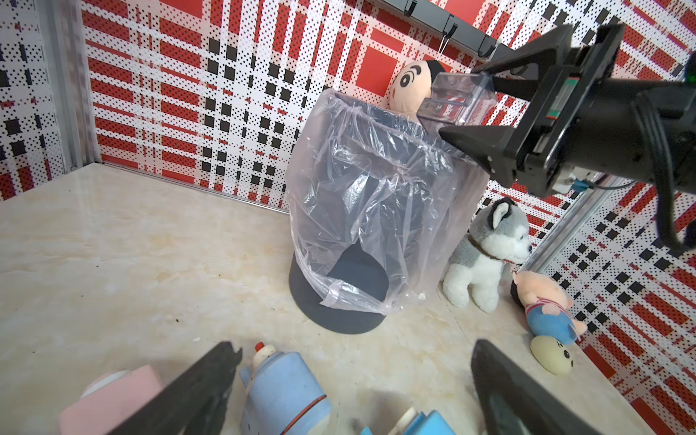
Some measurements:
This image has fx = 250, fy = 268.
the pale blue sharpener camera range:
21 centimetres
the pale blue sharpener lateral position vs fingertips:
Left by 6 centimetres
